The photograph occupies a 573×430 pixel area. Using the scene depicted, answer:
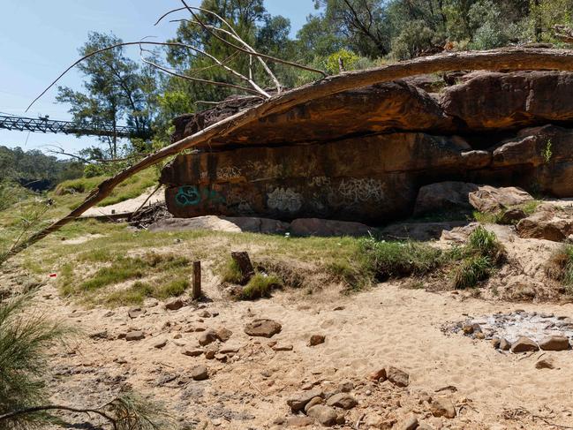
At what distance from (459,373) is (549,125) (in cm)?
905

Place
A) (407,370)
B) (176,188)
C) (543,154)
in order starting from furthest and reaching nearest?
1. (176,188)
2. (543,154)
3. (407,370)

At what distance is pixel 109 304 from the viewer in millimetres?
7480

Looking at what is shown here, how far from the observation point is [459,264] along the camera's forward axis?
7945mm

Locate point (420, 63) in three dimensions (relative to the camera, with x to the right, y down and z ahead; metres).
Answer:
(0.77, -0.87, 2.65)

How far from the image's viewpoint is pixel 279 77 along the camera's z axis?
22938 mm

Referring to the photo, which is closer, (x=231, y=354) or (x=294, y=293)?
(x=231, y=354)

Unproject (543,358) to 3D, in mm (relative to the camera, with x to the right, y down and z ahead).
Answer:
(2583, 1447, 4648)

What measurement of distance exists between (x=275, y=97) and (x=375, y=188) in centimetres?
963

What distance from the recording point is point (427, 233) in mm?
9797

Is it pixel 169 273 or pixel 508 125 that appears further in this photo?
pixel 508 125

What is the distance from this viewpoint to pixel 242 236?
9.95 m

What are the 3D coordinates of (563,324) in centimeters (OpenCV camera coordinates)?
(337, 133, 563)

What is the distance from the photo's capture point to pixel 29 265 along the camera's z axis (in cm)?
423

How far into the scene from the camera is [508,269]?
767 cm

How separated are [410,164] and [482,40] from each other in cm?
737

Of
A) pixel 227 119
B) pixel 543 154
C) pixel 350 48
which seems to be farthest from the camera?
pixel 350 48

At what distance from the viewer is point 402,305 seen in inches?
272

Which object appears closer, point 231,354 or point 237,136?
point 231,354

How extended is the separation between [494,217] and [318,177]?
465cm

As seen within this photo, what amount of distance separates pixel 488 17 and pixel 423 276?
16.8 meters

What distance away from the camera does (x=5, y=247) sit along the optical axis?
10.0 ft

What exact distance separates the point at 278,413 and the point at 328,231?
7.18m
